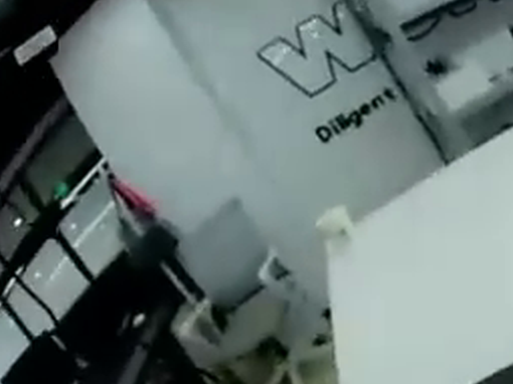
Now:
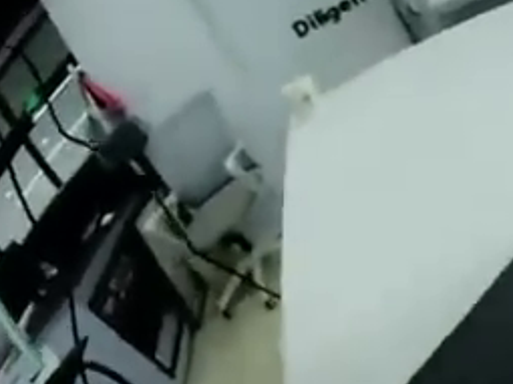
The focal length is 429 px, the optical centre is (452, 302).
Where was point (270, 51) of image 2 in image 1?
[295, 157]
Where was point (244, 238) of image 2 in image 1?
[280, 343]
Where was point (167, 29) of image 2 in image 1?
[194, 132]
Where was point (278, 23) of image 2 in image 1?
[301, 128]
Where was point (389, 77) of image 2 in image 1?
[423, 208]
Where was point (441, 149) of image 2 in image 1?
[491, 316]
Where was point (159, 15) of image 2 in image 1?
[185, 117]
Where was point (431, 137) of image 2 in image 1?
[479, 299]
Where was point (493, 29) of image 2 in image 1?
out of view
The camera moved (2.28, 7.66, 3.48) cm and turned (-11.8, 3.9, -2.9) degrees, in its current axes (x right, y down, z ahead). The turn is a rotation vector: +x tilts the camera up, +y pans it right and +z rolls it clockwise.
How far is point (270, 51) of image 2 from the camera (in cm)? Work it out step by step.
Match in image 1: (295, 157)
Lens distortion: too large to triangulate
Depth by eye ≈ 198.1 cm
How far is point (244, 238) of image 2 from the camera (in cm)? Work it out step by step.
Match in image 1: (280, 343)
Lens distortion: too large to triangulate
Depth by eye ≈ 200.0 cm
